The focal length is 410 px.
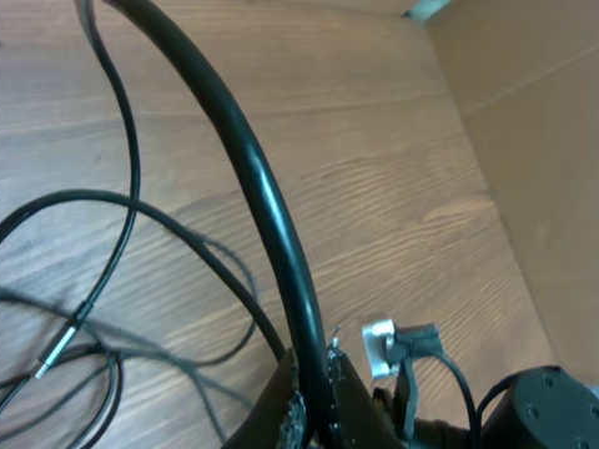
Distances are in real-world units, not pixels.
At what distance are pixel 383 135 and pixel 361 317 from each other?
30.2 cm

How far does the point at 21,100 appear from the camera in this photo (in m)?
0.374

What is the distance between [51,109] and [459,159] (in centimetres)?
66.9

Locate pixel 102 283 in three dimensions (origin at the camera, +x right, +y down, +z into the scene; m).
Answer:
(-0.175, 0.053, 0.371)

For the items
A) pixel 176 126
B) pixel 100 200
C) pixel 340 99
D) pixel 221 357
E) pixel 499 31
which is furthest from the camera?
pixel 499 31

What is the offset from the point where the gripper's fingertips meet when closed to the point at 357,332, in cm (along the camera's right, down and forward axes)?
(7.2, 10.7, 42.9)

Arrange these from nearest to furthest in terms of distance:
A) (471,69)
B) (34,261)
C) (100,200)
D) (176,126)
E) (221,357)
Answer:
1. (34,261)
2. (100,200)
3. (221,357)
4. (176,126)
5. (471,69)

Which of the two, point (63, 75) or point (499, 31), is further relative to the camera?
point (499, 31)

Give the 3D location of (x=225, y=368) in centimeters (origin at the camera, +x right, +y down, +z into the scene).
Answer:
(-7.5, 14.6, 41.4)

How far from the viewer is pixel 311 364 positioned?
0.241 feet

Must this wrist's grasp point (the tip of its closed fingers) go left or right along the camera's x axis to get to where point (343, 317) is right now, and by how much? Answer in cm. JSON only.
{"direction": "right", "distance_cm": 5.3}

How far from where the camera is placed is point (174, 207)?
0.427 m

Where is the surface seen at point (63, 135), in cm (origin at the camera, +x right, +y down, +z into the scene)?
(-21.8, -8.2, 38.5)

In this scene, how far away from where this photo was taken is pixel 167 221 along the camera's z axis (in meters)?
0.420

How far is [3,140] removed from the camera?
35.8 cm

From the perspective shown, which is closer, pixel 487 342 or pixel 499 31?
pixel 487 342

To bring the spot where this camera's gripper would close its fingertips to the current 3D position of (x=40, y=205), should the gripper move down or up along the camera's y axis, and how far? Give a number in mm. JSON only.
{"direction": "up", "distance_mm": 50}

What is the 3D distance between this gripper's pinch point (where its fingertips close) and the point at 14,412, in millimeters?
330

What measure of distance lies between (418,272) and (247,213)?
299 millimetres

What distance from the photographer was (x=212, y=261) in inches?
17.17

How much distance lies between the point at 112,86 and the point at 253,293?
26.1 cm

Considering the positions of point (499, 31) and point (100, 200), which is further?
point (499, 31)

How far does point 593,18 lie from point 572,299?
1.626 feet

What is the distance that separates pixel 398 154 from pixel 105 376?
518mm

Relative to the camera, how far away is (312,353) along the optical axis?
0.239 feet

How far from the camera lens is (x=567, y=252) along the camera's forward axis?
0.731 metres

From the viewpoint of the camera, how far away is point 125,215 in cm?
39.8
